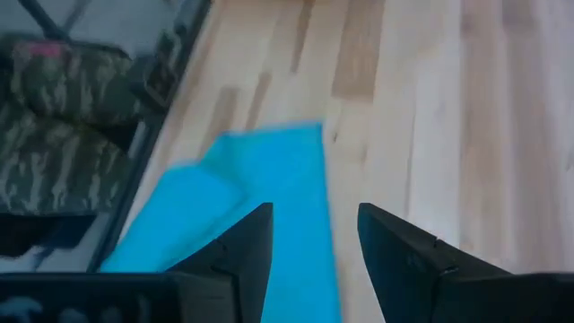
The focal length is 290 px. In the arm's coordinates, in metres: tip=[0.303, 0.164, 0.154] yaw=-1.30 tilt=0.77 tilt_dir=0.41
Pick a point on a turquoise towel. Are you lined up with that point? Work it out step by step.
Turquoise towel: pixel (262, 166)
Going straight down, the gripper lands at: (323, 255)
Gap right in the picture ≈ -0.059 m
Gap up in the picture ≈ 0.088 m
Picture right, in the arm's axes = (cos(yaw), sin(yaw)) = (cos(-1.30), sin(-1.30)) = (0.267, -0.964)
Picture up, in the arm's axes = (-sin(yaw), cos(yaw)) = (0.964, 0.267)
Move = gap right * picture right + gap up * picture up = -0.059 * (0.267, -0.964) + 0.088 * (0.964, 0.267) = (0.069, 0.080) m
Goal = tip + move = (0.303, 0.164) + (0.069, 0.080) = (0.372, 0.244) m
Length of the move = sqrt(0.069^2 + 0.080^2) = 0.106 m
Lined up (within 0.02 m)? 0.106 >= 0.02, so no
